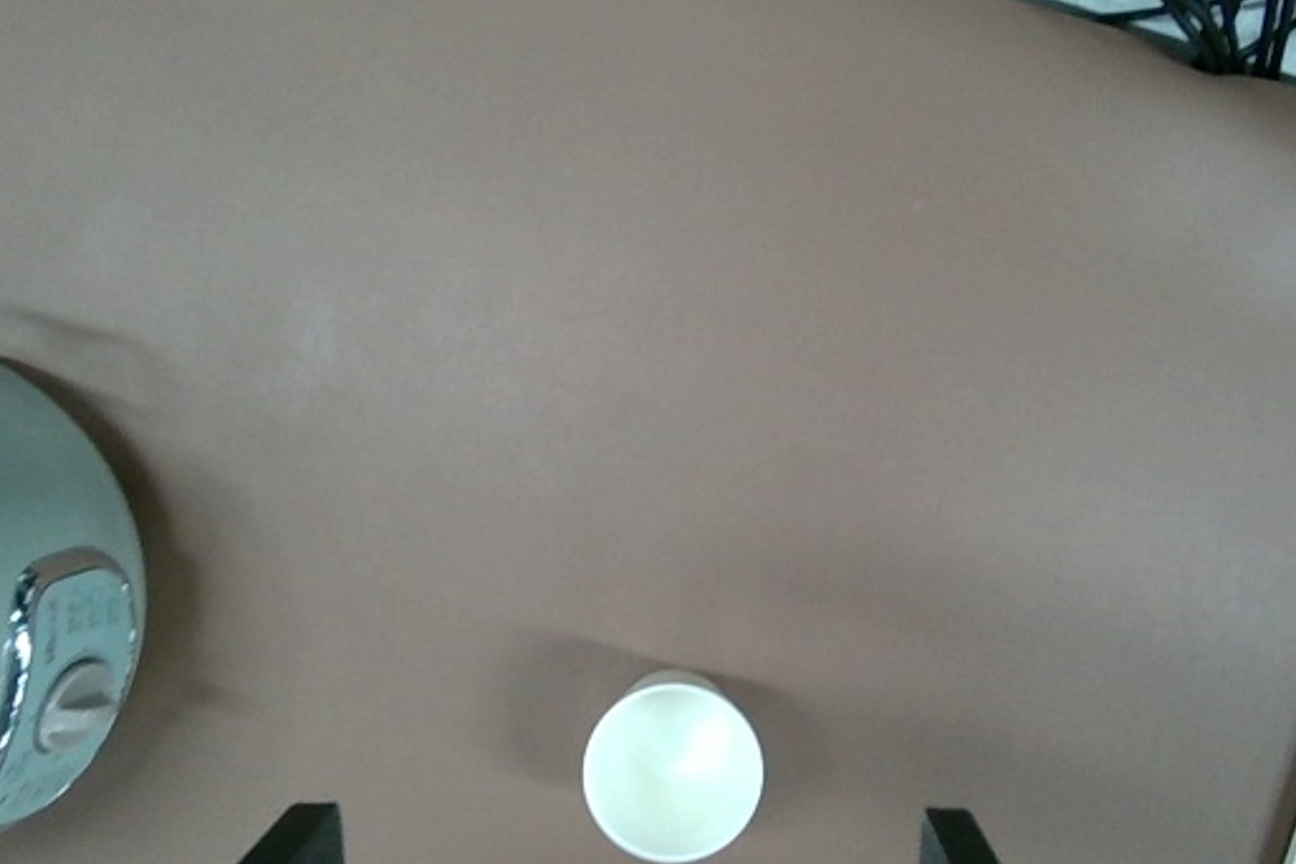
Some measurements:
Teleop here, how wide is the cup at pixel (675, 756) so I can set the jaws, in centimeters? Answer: 7.6 centimeters
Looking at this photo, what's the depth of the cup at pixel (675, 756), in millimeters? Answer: 425 millimeters
